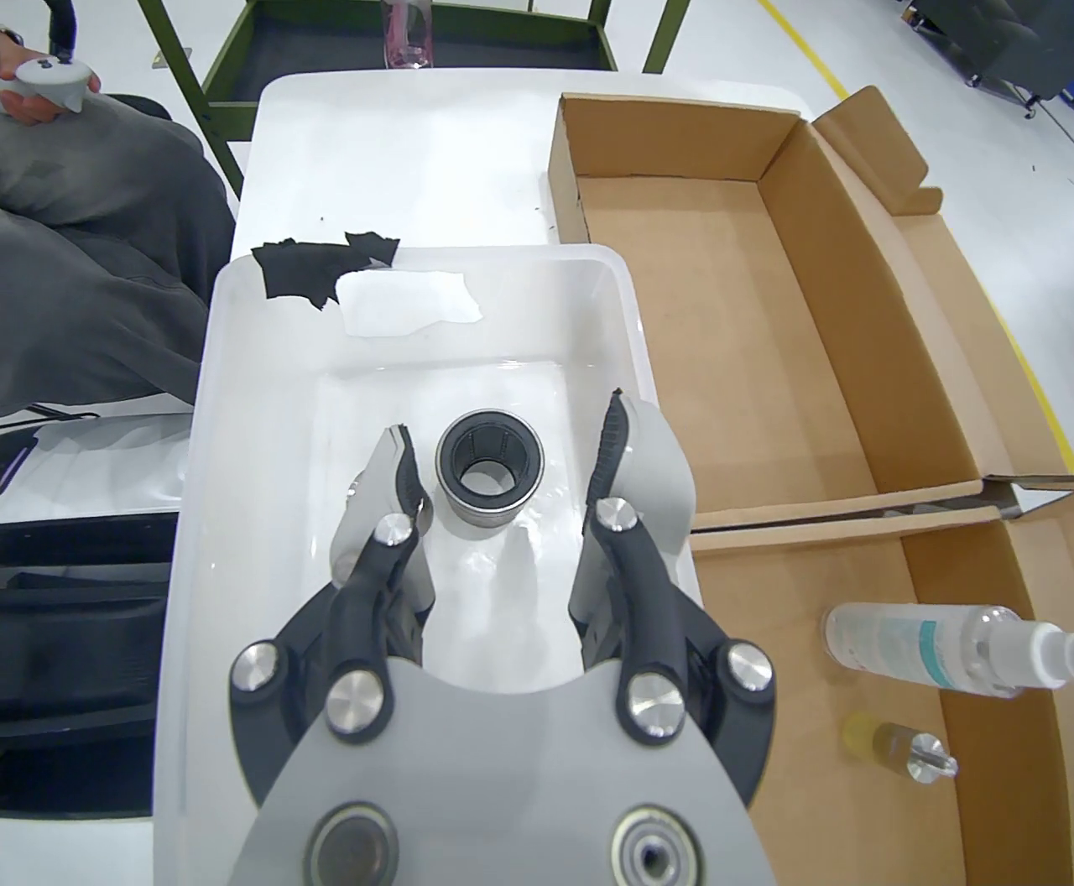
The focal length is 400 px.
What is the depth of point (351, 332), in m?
0.24
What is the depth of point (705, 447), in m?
0.28
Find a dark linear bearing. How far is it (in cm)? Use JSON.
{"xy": [487, 435], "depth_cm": 20.7}
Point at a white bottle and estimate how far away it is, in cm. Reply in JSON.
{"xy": [893, 632], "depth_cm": 19.3}
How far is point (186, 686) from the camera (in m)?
0.13
